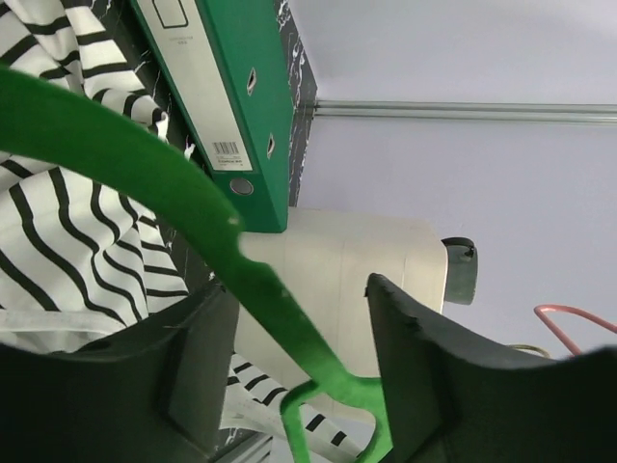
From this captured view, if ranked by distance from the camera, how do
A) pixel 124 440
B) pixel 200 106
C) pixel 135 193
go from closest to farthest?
pixel 124 440 → pixel 135 193 → pixel 200 106

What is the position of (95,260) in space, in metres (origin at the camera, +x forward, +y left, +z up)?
(0.235, 0.135, -0.016)

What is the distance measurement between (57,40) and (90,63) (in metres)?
0.018

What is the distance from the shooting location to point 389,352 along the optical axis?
116mm

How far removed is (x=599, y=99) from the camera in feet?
2.413

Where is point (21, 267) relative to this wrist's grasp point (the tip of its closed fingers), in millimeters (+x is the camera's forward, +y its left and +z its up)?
(45, 149, 2)

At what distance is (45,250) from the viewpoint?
0.670ft

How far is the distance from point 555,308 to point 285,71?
635 millimetres

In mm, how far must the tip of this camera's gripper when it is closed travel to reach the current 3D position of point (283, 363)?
419

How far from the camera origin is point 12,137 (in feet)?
0.251

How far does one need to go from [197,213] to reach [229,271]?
0.019 m

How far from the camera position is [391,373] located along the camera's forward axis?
0.114 meters

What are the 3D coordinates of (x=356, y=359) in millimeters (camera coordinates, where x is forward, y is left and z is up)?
(496, -61, -164)

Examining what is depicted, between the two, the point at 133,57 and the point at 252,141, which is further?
the point at 252,141

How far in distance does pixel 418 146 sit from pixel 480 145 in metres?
0.130

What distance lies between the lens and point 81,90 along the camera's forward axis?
221 millimetres

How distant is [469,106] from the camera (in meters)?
0.815

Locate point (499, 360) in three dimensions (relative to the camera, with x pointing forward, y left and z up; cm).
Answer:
(7.0, -3.6, -2.3)

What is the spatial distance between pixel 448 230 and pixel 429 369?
2.491 ft

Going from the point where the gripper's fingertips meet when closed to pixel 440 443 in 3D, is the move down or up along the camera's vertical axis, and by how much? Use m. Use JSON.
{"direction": "down", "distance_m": 0.023}

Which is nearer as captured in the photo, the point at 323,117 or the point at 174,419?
the point at 174,419

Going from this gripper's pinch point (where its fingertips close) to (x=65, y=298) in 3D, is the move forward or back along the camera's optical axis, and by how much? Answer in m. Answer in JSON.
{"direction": "forward", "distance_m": 0.062}

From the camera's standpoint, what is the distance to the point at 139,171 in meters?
0.087

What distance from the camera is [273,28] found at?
524mm

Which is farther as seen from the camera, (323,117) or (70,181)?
(323,117)

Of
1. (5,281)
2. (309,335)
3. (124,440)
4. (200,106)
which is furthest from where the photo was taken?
(200,106)

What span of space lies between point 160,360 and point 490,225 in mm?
809
